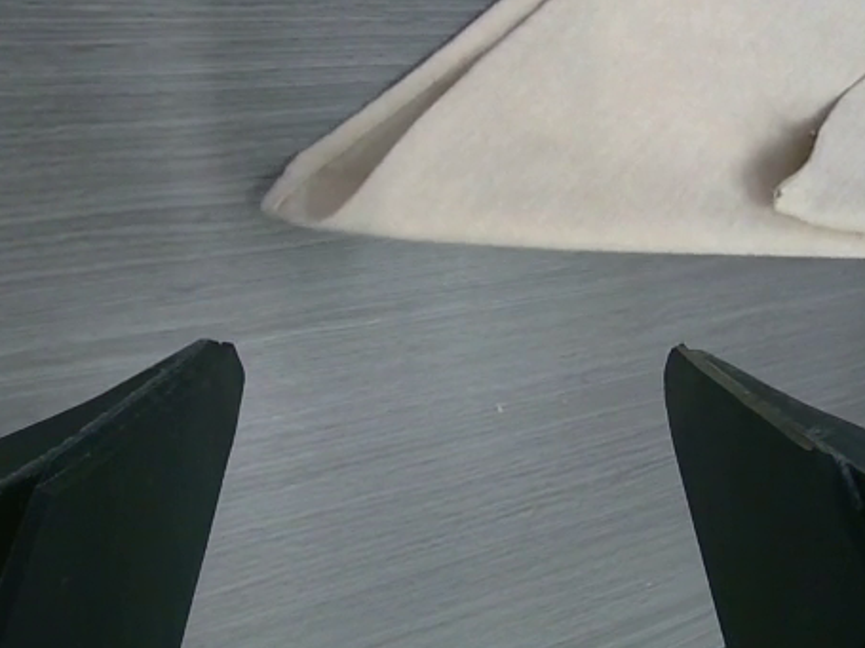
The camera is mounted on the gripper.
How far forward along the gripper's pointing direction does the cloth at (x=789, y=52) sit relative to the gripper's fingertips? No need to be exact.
25 centimetres
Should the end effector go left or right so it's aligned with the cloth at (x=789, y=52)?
right
